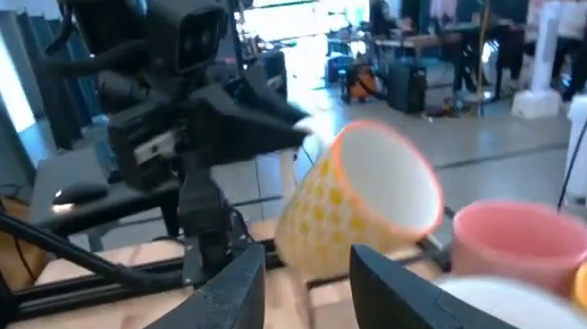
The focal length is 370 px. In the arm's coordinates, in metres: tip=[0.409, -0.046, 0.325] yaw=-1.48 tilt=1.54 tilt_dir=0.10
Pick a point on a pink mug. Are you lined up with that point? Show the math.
Pink mug: pixel (525, 243)
Where the gripper would land if lowered straight down: below the picture
Offset right in the picture: about 0.183 m
Offset up in the picture: about 0.171 m
Picture right, in the arm's axes = (cos(yaw), sin(yaw)) = (cos(-1.48), sin(-1.48)) = (0.091, -0.996)
Picture up, in the arm's axes = (-sin(yaw), cos(yaw)) = (0.996, 0.091)
Move = offset right * picture right + offset up * picture up = 0.183 * (0.091, -0.996) + 0.171 * (0.996, 0.091) = (0.187, -0.167) m
New position = tip + move = (0.409, -0.046) + (0.187, -0.167) = (0.596, -0.213) m
Length of the move = sqrt(0.187^2 + (-0.167)^2) = 0.251 m
Lined up (within 0.02 m)? 0.251 >= 0.02, so no
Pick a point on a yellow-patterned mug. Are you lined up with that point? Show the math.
Yellow-patterned mug: pixel (349, 214)
Where the gripper would land if lowered straight down: below the picture
Offset right in the picture: about 0.028 m
Offset up in the picture: about 0.103 m
Picture right, in the arm's axes = (cos(yaw), sin(yaw)) = (cos(-1.48), sin(-1.48)) = (0.091, -0.996)
Picture up, in the arm's axes = (-sin(yaw), cos(yaw)) = (0.996, 0.091)
Move = offset right * picture right + offset up * picture up = 0.028 * (0.091, -0.996) + 0.103 * (0.996, 0.091) = (0.105, -0.019) m
New position = tip + move = (0.409, -0.046) + (0.105, -0.019) = (0.514, -0.065) m
Length of the move = sqrt(0.105^2 + (-0.019)^2) = 0.107 m
Lined up (within 0.02 m)? 0.107 >= 0.02, so no
